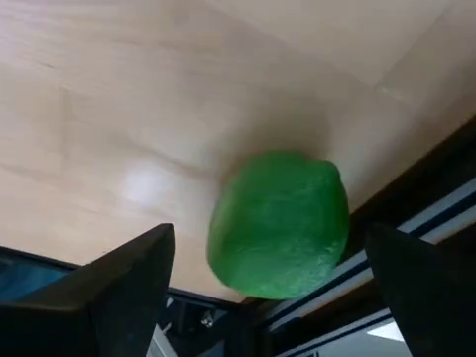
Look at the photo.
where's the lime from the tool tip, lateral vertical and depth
right 2 mm, up 8 mm and back 6 mm
